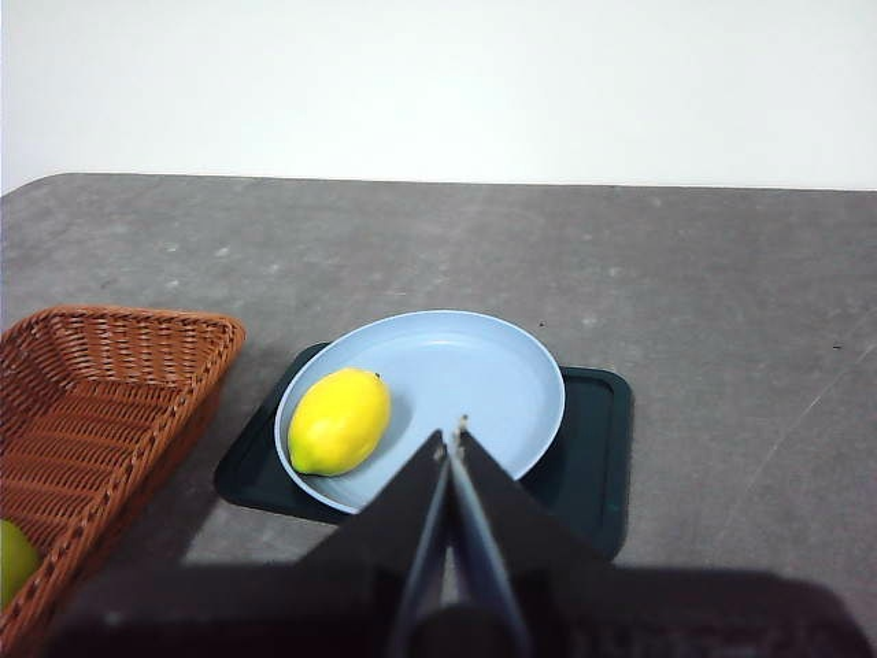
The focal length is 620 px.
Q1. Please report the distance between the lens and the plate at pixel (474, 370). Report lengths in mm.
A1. 469 millimetres

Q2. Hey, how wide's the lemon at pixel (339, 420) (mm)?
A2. 58 millimetres

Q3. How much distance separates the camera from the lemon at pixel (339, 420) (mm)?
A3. 382 millimetres

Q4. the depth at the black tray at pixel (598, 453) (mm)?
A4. 406 millimetres

